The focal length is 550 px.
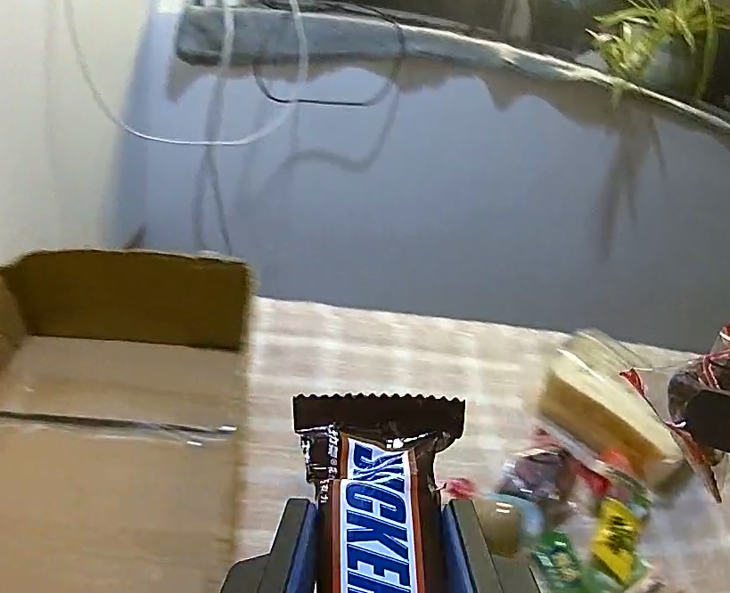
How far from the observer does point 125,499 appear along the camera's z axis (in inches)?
8.95

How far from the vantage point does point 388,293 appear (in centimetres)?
84.9

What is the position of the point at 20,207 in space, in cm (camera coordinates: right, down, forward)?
(-29.9, -8.8, 40.9)

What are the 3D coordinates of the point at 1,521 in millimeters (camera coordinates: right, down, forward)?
(-173, 98, 201)

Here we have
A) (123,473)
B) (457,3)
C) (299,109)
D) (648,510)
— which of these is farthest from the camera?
(457,3)

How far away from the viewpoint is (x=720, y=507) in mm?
276

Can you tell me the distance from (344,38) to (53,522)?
637mm

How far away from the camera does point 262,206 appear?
2.543 feet

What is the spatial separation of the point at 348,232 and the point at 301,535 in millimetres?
713

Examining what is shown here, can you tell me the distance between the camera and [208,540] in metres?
0.217

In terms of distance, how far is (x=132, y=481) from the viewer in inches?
9.36

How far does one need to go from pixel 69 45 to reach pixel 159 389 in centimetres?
37.3

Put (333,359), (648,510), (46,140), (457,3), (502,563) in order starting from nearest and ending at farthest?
(502,563) < (648,510) < (333,359) < (46,140) < (457,3)

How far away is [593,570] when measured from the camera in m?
0.225

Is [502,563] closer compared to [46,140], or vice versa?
[502,563]

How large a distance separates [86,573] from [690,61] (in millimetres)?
906

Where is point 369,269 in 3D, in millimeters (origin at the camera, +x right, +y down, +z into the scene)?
(7, -41, 827)

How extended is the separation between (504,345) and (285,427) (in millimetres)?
182

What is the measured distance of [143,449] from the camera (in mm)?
255

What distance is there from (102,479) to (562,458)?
229 millimetres

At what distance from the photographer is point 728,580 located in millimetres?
226

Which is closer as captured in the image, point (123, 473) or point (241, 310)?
point (123, 473)
